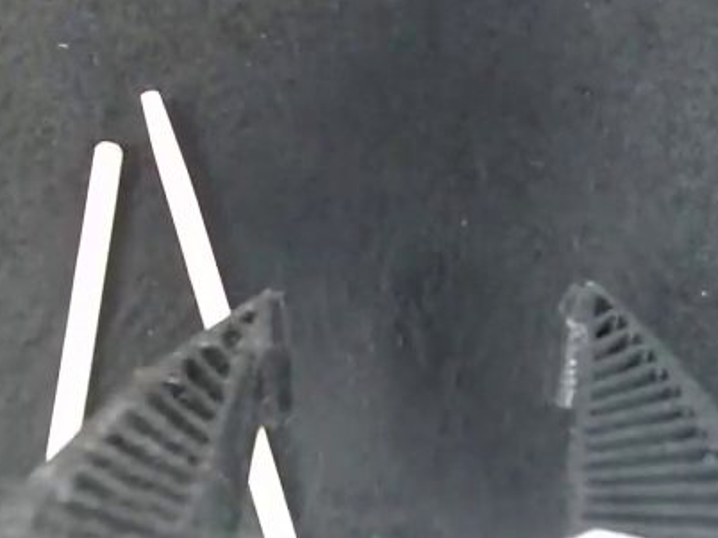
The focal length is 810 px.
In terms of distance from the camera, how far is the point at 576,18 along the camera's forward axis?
180 millimetres

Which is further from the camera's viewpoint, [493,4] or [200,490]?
[493,4]

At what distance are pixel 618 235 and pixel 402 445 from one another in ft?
0.210

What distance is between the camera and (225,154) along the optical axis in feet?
0.567

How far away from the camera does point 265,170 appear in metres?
0.173

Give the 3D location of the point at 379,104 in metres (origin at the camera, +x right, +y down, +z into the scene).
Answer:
(0.005, -0.036, 0.175)

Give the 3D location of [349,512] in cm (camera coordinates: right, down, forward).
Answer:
(-0.2, 4.8, 16.6)

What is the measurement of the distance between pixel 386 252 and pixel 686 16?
0.285ft

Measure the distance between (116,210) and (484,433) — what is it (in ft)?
0.293

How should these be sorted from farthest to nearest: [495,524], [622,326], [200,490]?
[495,524], [622,326], [200,490]

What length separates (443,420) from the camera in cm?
16.9

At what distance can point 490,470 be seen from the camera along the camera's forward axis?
168 mm

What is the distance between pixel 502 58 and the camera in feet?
0.583

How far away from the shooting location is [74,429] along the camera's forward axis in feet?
0.543

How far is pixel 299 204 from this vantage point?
172 millimetres

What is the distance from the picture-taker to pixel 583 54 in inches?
7.03

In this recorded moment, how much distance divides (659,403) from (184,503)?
0.059m

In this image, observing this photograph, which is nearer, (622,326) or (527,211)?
(622,326)

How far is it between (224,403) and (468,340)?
0.245 ft

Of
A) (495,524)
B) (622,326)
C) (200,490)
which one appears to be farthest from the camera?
(495,524)

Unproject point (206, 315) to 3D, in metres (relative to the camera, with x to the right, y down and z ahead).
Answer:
(-0.032, 0.010, 0.168)

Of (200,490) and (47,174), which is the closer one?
(200,490)

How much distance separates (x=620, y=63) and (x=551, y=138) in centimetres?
2.4
